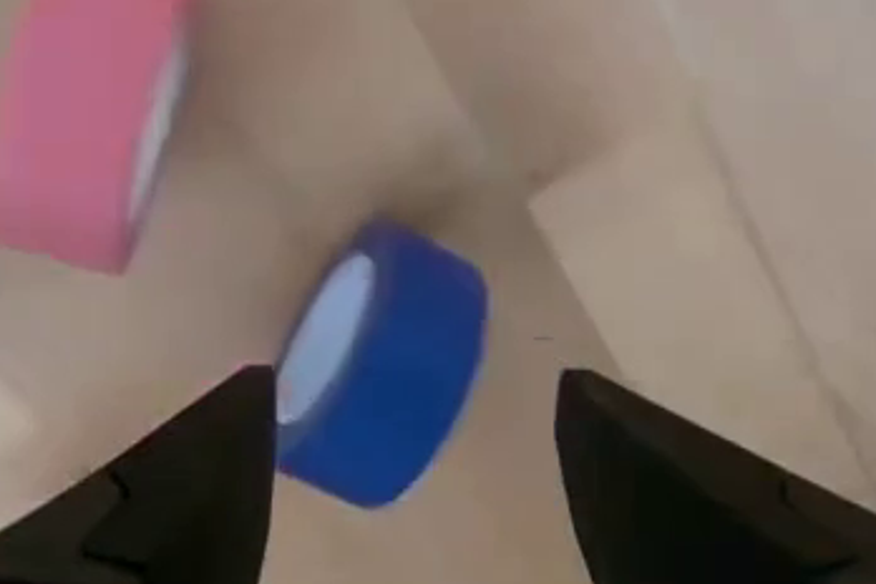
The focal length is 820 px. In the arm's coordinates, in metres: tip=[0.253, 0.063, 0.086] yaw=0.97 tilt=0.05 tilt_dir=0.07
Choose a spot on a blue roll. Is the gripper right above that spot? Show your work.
Blue roll: at (383, 346)
Going straight down, the gripper lands at: (394, 258)
Gap right in the image ≈ -0.003 m
Gap up in the image ≈ -0.012 m
Image right, in the arm's axes = (cos(yaw), sin(yaw)) = (cos(0.97), sin(0.97)) = (0.565, 0.825)
Image up, in the arm's axes = (-sin(yaw), cos(yaw)) = (-0.825, 0.565)
Move = gap right × image right + gap up × image up = -0.003 × (0.565, 0.825) + (-0.012) × (-0.825, 0.565) = (0.008, -0.009) m
Target = tip + move = (0.253, 0.063) + (0.008, -0.009) = (0.261, 0.054) m
Distance to move = √(0.008² + (-0.009)²) = 0.012 m
Lined up (within 0.02 m)? 0.012 < 0.02, so yes
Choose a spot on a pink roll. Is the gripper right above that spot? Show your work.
Pink roll: at (91, 76)
Going straight down, the gripper lands at: (394, 258)
Gap right in the image ≈ -0.050 m
Gap up in the image ≈ 0.037 m
Image right, in the arm's axes = (cos(yaw), sin(yaw)) = (cos(0.97), sin(0.97)) = (0.565, 0.825)
Image up, in the arm's axes = (-sin(yaw), cos(yaw)) = (-0.825, 0.565)
Move = gap right × image right + gap up × image up = -0.050 × (0.565, 0.825) + 0.037 × (-0.825, 0.565) = (-0.059, -0.020) m
Target = tip + move = (0.253, 0.063) + (-0.059, -0.020) = (0.194, 0.043) m
Distance to move = √((-0.059)² + (-0.020)²) = 0.062 m
Lined up (within 0.02 m)? 0.062 ≥ 0.02, so no
